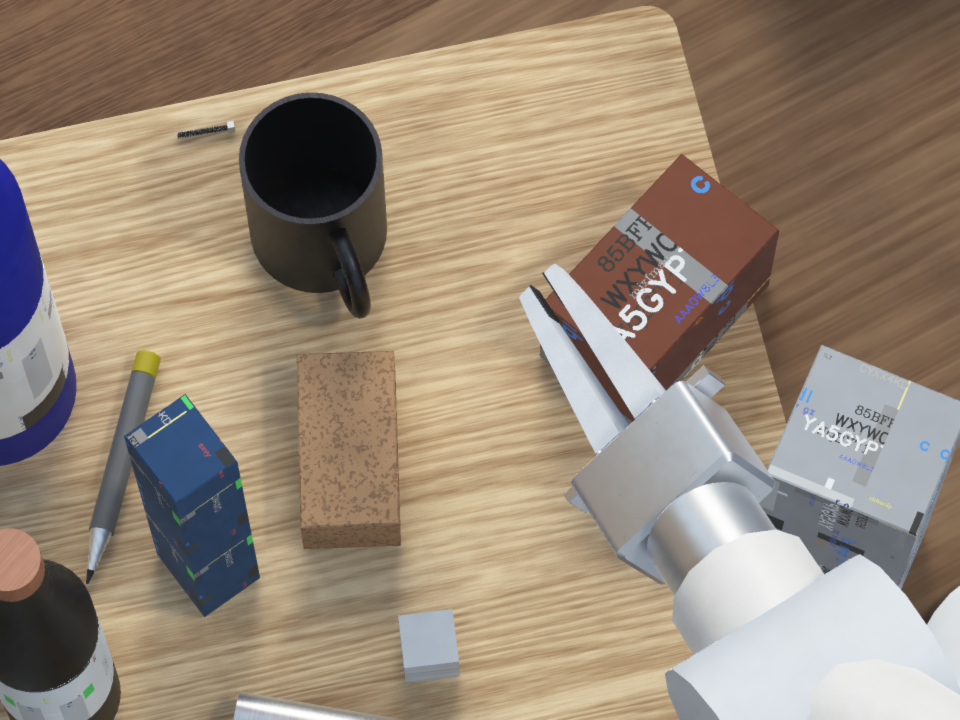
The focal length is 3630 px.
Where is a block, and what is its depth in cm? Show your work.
Position in the image: (429, 646)
Endpoints: (425, 612), (433, 679)
Span in pixels = sqrt((433 - 425)^2 + (679 - 612)^2) = 67 px
True span: about 3.6 cm
Depth = focal length * true span / span in pixels = 3630 * 3.6 / 67 = 195.0 cm
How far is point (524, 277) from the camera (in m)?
1.960
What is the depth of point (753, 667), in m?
1.488
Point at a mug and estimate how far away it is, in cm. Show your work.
Position in the image: (311, 180)
Endpoints: (246, 211), (385, 202)
Span in pixels = sqrt((385 - 246)^2 + (211 - 202)^2) = 139 px
True span: about 7.3 cm
Depth = focal length * true span / span in pixels = 3630 * 7.3 / 139 = 190.6 cm
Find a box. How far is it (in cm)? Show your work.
Position in the image: (861, 464)
Endpoints: (779, 441), (934, 505)
Span in pixels = sqrt((934 - 779)^2 + (505 - 441)^2) = 168 px
True span: about 7.9 cm
Depth = focal length * true span / span in pixels = 3630 * 7.9 / 168 = 170.7 cm
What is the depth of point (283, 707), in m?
1.850
